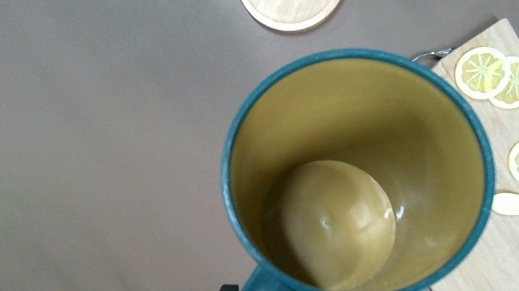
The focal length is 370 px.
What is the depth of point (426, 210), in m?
0.142
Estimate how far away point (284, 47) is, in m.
0.467
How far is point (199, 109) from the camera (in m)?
0.489
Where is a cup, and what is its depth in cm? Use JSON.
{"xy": [367, 109], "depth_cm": 13.9}
